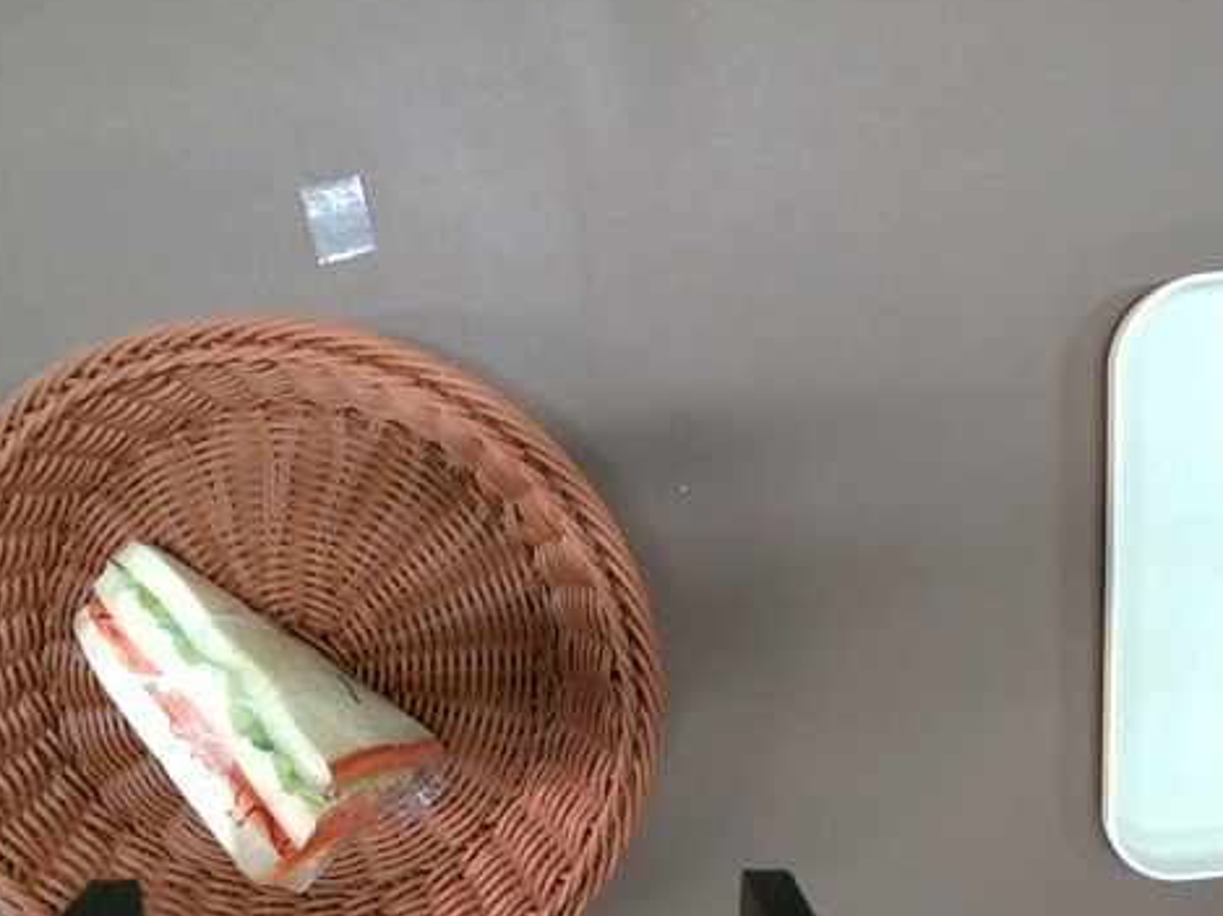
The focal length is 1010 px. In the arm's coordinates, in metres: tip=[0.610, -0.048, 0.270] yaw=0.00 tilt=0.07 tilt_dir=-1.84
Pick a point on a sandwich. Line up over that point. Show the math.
Sandwich: pixel (249, 713)
Spot straight below the gripper: (488, 504)
Offset right in the picture ≈ -0.080 m
Offset up in the picture ≈ -0.054 m
Picture right, in the arm's axes = (cos(yaw), sin(yaw)) = (cos(0.00), sin(0.00)) = (1.000, 0.000)
Picture up, in the arm's axes = (-sin(yaw), cos(yaw)) = (0.000, 1.000)
Move = offset right * picture right + offset up * picture up = -0.080 * (1.000, 0.000) + (-0.054) * (0.000, 1.000) = (-0.080, -0.054) m
Target = tip + move = (0.610, -0.048) + (-0.080, -0.054) = (0.530, -0.102) m
Distance to move = sqrt((-0.080)^2 + (-0.054)^2) = 0.097 m
Lined up before moving (within 0.02 m)? 0.097 >= 0.02, so no
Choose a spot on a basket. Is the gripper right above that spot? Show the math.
Basket: pixel (530, 533)
Spot straight below the gripper: (488, 504)
Offset right in the picture ≈ 0.017 m
Offset up in the picture ≈ -0.011 m
Picture right, in the arm's axes = (cos(yaw), sin(yaw)) = (cos(0.00), sin(0.00)) = (1.000, 0.000)
Picture up, in the arm's axes = (-sin(yaw), cos(yaw)) = (0.000, 1.000)
Move = offset right * picture right + offset up * picture up = 0.017 * (1.000, 0.000) + (-0.011) * (0.000, 1.000) = (0.017, -0.011) m
Target = tip + move = (0.610, -0.048) + (0.017, -0.011) = (0.627, -0.059) m
Distance to move = sqrt(0.017^2 + (-0.011)^2) = 0.02025 m
Lined up (within 0.02 m)? 0.02025 >= 0.02, so no
